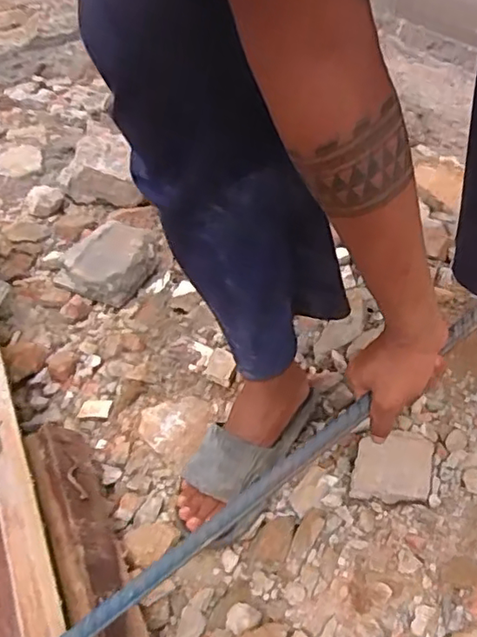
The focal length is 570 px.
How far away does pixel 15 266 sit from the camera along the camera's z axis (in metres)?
1.13

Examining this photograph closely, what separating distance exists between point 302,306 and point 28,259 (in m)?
0.68

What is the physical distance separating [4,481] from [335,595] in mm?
375

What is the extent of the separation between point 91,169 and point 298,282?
72.0cm

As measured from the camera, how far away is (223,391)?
32.74 inches

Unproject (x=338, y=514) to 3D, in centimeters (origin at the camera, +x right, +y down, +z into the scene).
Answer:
(11.5, 22.1, 61.9)

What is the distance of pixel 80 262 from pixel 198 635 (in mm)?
640

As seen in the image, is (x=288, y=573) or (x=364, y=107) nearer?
(x=364, y=107)

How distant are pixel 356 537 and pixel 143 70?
486 millimetres

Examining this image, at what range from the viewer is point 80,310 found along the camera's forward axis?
1021 mm

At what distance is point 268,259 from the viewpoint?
56.2 centimetres

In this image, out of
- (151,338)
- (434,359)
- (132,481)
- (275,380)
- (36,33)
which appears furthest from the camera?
(36,33)

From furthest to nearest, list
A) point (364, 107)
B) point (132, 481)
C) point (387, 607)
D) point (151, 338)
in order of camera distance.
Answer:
point (151, 338) > point (132, 481) > point (387, 607) > point (364, 107)

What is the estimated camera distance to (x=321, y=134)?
0.35 meters

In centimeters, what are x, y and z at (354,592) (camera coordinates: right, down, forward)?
(12.1, 28.2, 55.9)

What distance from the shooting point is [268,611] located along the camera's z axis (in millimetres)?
578

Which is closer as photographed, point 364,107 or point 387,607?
point 364,107

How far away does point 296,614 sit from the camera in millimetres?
564

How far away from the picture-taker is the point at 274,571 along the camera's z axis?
59.6cm

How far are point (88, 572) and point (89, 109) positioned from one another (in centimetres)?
125.6

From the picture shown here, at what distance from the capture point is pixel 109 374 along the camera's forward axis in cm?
89.8

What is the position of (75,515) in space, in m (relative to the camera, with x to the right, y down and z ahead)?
(-0.166, 0.213, 0.647)
